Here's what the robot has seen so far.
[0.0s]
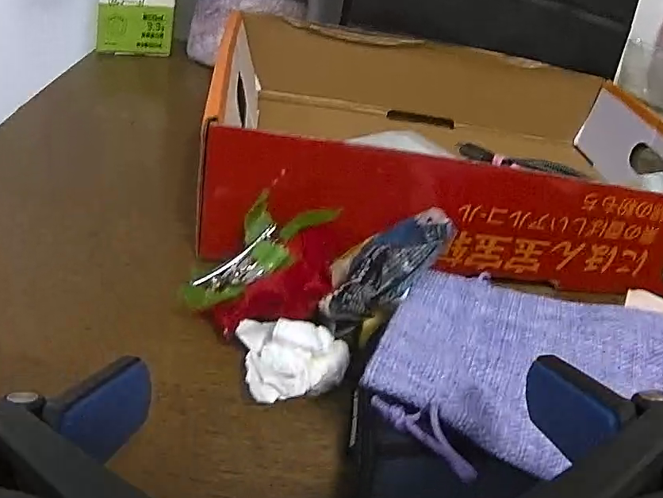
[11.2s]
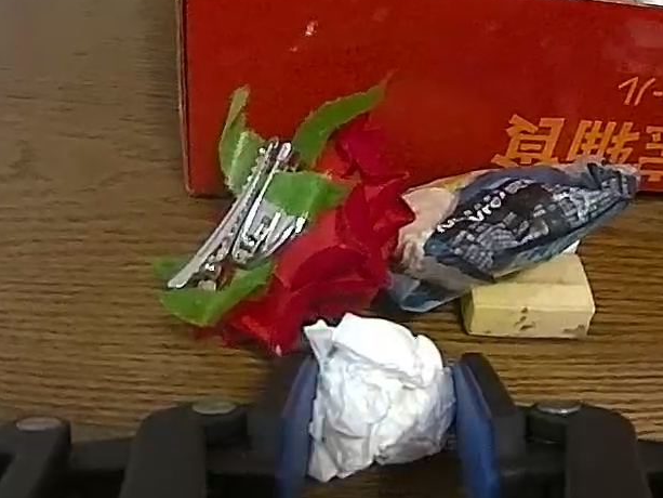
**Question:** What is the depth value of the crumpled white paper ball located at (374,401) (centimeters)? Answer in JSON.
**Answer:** {"estimate_cm": 13.8}

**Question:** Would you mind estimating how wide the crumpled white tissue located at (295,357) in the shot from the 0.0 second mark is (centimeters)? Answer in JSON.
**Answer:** {"estimate_cm": 3.9}

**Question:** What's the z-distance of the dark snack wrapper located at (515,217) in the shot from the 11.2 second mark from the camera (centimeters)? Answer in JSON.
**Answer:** {"estimate_cm": 18.3}

